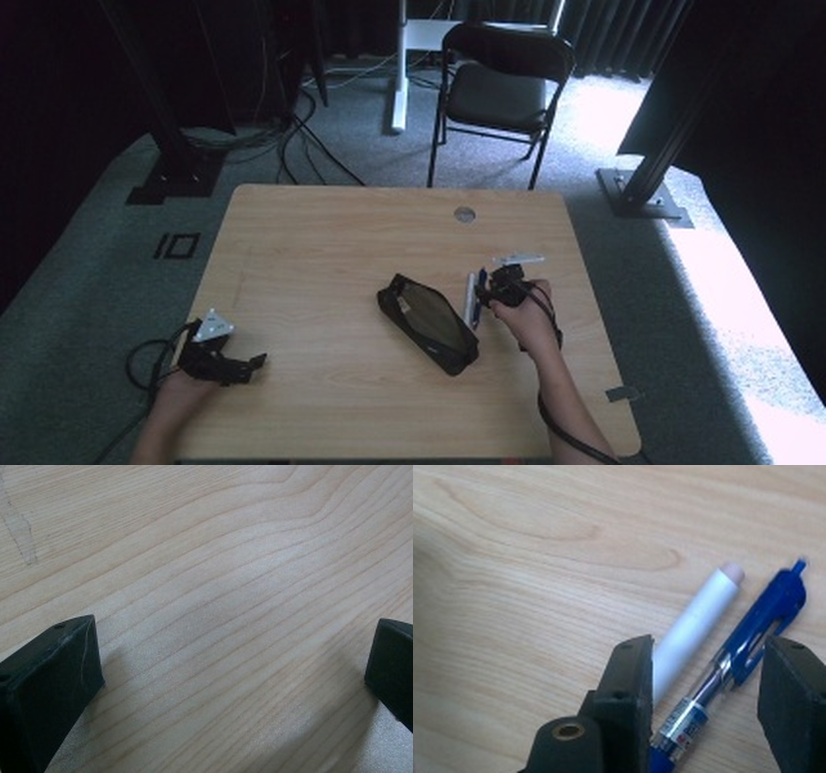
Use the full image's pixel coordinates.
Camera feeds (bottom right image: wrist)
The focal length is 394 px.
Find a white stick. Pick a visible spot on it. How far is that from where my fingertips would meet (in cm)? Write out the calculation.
Where the fingertips would meet: pixel (699, 674), depth ≈ 11.2 cm
White stick: pixel (695, 620), depth ≈ 14.6 cm
Ahead = object depth - fingertip depth = 14.6 - 11.2 = 3.4 cm
Right of the fingertips ≈ 0.1 cm
Down from the fingertips ≈ -1.8 cm
Straight-line distance = sqrt(ahead^2 + right^2 + down^2) = sqrt(3.4^2 + 0.1^2 + (-1.8)^2) = 3.8 cm
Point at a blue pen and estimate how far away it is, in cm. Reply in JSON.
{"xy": [738, 672], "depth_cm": 14.0}
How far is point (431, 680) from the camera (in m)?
0.157
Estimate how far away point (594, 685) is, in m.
0.150
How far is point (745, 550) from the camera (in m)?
0.171
